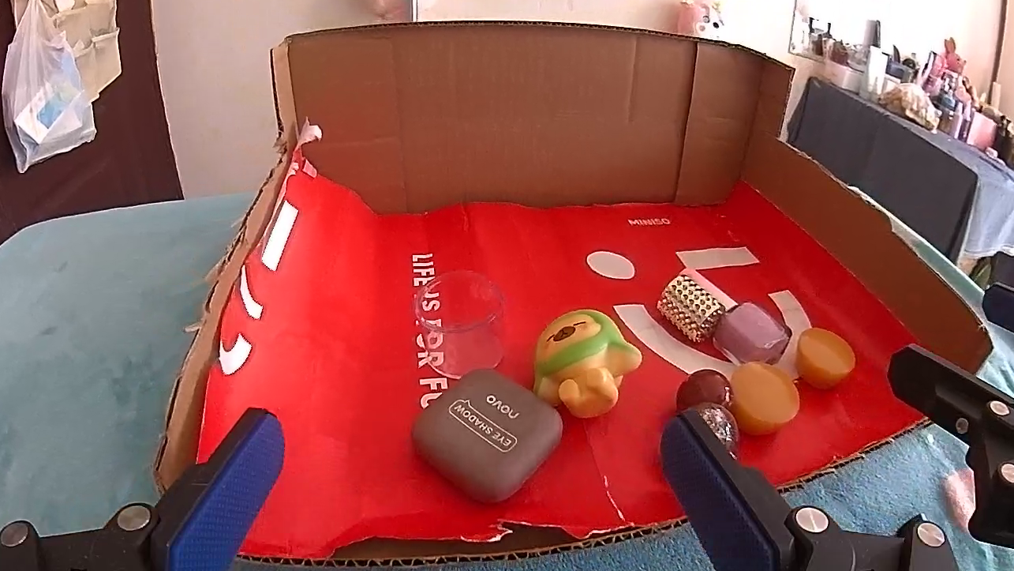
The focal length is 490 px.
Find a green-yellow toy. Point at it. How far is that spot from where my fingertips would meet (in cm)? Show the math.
Where the fingertips would meet: at (468, 406), depth ≈ 13.1 cm
Green-yellow toy: at (585, 358), depth ≈ 18.5 cm
Forward = object depth − fingertip depth = 18.5 − 13.1 = 5.4 cm
Right of the fingertips ≈ 4.6 cm
Down from the fingertips ≈ -0.4 cm
Straight-line distance = √(forward² + right² + down²) = √(5.4² + 4.6² + (-0.4)²) = 7.1 cm
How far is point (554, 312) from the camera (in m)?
0.258
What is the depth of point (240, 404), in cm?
16.7
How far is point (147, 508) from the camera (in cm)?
6.6
